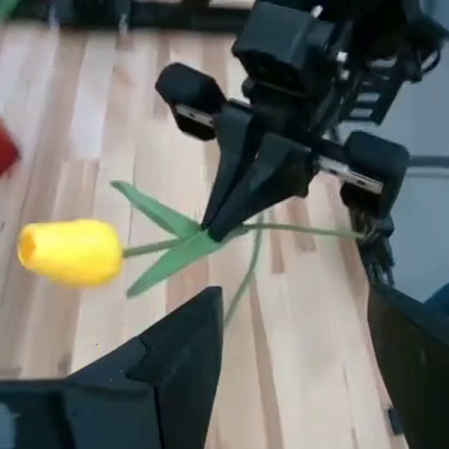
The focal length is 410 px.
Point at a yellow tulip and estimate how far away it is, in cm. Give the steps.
Position in the image: (70, 251)
Edge pixels: (67, 220), (72, 286)
Apparent size = √((72 − 67)² + (286 − 220)²) = 66 px
Physical size ≈ 3.1 cm
Distance from the camera = focal length × physical size / apparent size = 410 × 3.1 / 66 = 19.3 cm
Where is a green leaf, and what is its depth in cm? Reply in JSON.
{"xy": [176, 223], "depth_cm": 27.6}
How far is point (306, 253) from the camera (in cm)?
49.9
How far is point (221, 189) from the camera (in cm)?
27.4
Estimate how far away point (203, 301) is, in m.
0.093
